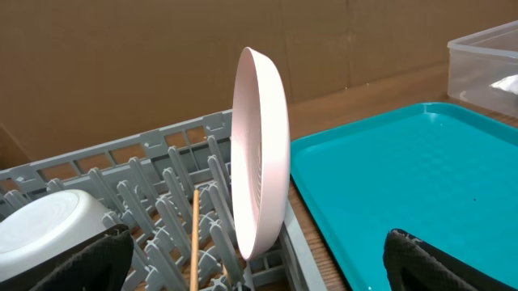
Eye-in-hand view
- the teal tray located at (410,170) lateral side relative to the gripper: Right.
- the teal tray located at (410,170) offset from fingertips along pointing direction: 226mm.
